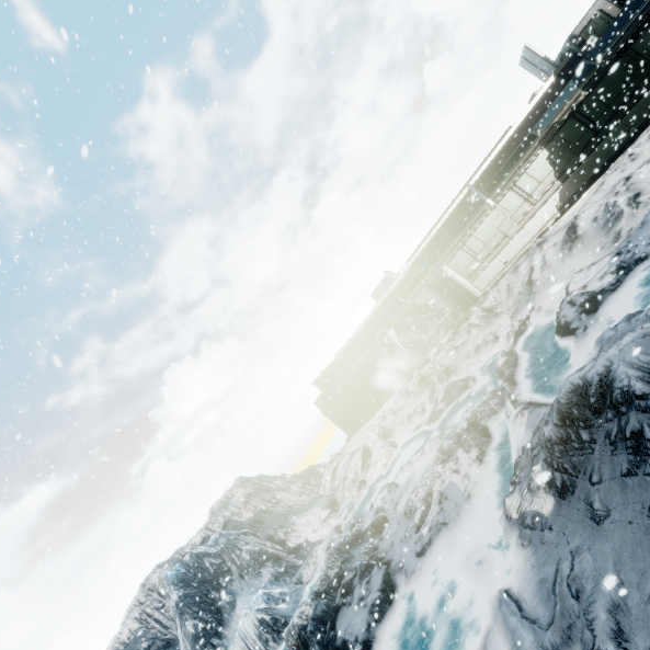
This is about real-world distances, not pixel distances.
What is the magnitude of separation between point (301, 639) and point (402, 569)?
3.87m

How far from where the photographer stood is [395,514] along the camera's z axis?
1200 cm

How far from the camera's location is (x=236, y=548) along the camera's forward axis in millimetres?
19564

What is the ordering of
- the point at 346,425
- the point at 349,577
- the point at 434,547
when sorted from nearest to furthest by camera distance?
the point at 434,547, the point at 349,577, the point at 346,425

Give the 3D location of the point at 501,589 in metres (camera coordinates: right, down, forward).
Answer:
(3.17, 4.73, 6.08)

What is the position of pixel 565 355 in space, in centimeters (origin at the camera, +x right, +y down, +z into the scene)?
(712, 92, 1013)

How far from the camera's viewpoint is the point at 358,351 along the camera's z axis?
1246 inches

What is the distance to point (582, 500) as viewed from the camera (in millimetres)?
5320

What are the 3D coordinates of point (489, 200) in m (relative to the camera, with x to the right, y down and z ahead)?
(8.59, -6.47, 18.10)

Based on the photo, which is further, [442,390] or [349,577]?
[442,390]

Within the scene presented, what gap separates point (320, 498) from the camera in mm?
22020

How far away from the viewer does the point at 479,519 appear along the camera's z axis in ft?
26.6

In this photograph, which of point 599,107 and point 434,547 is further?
point 599,107

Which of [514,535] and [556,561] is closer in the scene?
[556,561]

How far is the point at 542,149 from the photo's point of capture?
16.3 m

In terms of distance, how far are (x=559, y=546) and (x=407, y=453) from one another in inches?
449

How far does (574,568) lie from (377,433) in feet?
49.1

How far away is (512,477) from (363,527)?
6701 millimetres

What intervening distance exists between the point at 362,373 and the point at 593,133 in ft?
57.3

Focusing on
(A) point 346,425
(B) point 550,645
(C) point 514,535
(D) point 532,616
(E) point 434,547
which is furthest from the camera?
(A) point 346,425

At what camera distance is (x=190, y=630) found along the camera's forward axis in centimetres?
1639

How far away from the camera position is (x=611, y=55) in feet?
46.3

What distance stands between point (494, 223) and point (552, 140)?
13.6 ft
